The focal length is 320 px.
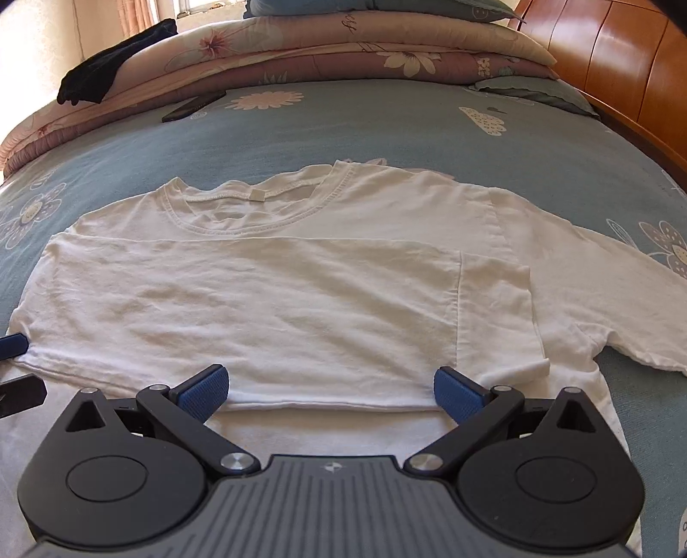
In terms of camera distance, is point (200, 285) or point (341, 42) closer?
point (200, 285)

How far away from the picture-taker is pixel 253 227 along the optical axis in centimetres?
24.4

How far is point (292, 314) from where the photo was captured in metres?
0.18

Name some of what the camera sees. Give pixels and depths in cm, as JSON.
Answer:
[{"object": "blue bedspread", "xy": [386, 128], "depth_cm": 37.9}]

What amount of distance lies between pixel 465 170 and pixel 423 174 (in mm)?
61

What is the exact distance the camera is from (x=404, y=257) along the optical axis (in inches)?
8.12

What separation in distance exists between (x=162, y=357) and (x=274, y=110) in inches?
18.03

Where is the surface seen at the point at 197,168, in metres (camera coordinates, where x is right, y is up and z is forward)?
(-0.160, 0.149, 0.333)

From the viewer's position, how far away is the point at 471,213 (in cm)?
23.9

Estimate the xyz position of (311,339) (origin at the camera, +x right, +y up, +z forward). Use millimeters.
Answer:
(-12, -24, 171)

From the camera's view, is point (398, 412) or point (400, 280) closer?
point (398, 412)

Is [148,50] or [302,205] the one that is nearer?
[302,205]

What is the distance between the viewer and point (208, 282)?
0.676 ft

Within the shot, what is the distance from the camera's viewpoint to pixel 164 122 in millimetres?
516

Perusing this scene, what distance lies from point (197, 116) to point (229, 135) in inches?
6.94

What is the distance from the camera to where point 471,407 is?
3.89 inches

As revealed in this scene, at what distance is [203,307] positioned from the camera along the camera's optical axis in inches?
7.57

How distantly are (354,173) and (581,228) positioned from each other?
227 millimetres
